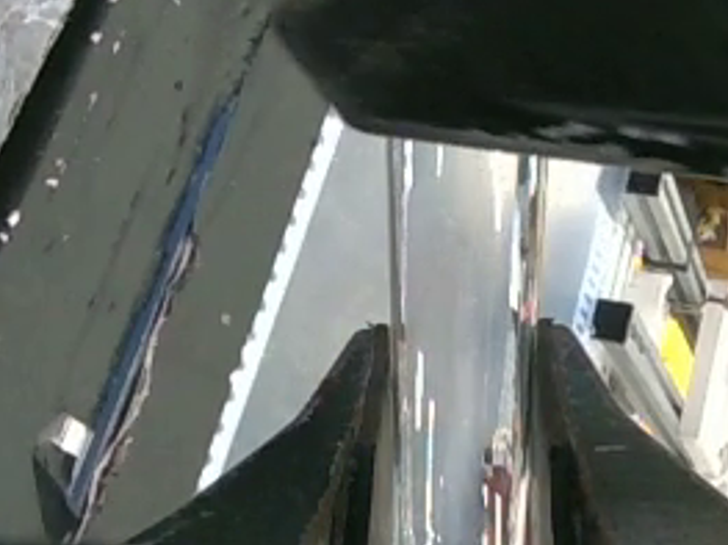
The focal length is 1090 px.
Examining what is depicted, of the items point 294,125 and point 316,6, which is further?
point 294,125

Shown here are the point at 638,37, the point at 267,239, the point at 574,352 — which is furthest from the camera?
the point at 267,239

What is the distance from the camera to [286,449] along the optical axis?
0.10 m

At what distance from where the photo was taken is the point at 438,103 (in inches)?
3.37

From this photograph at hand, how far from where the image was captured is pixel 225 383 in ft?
1.22

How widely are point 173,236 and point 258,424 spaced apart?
9.0 cm

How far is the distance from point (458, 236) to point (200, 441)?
0.26 meters

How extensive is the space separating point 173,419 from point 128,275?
5.3cm

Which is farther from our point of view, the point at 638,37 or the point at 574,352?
the point at 574,352

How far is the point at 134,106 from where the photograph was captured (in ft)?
1.03

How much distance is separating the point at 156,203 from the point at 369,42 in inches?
9.90

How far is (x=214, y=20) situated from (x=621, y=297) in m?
0.53

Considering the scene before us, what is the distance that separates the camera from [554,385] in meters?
0.11

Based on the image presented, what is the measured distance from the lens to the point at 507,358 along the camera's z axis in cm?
12.8

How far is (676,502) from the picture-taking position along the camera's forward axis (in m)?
0.08

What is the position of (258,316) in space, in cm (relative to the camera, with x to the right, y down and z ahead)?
(-3.5, 1.5, 38.3)

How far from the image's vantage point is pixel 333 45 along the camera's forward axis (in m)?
0.09

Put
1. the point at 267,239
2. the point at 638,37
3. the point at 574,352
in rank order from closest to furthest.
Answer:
the point at 638,37 → the point at 574,352 → the point at 267,239

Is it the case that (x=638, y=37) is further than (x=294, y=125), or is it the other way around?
(x=294, y=125)

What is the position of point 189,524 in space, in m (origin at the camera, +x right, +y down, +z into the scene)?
(-0.012, 0.018, 0.081)

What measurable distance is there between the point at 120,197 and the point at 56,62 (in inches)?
1.68

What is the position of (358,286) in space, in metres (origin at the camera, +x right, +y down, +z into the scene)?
(-0.002, 0.005, 0.447)

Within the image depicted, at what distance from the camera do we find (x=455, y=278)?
4.84 inches
